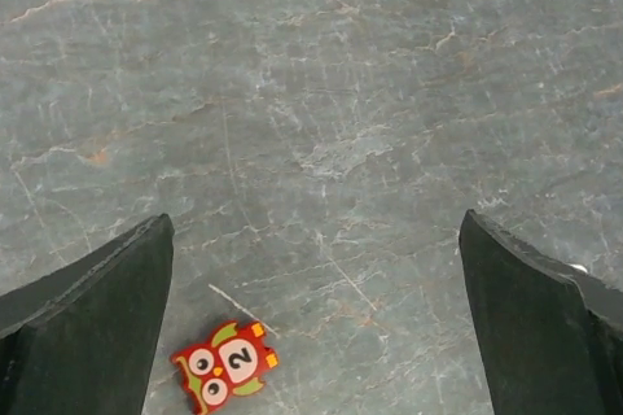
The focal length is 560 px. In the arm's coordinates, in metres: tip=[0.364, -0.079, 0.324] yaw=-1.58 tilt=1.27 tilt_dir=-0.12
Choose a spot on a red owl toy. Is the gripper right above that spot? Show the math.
Red owl toy: pixel (222, 365)
Spot straight below the gripper: (175, 325)
Gap right in the picture: about 0.034 m
Gap up in the picture: about -0.028 m
Picture right, in the arm's axes = (cos(yaw), sin(yaw)) = (cos(-1.58), sin(-1.58)) = (-0.009, -1.000)
Picture up, in the arm's axes = (-sin(yaw), cos(yaw)) = (1.000, -0.009)
Move = gap right * picture right + gap up * picture up = 0.034 * (-0.009, -1.000) + (-0.028) * (1.000, -0.009) = (-0.028, -0.034) m
Goal = tip + move = (0.364, -0.079) + (-0.028, -0.034) = (0.336, -0.113) m
Length of the move = sqrt((-0.028)^2 + (-0.034)^2) = 0.044 m
Lined up (within 0.02 m)? 0.044 >= 0.02, so no
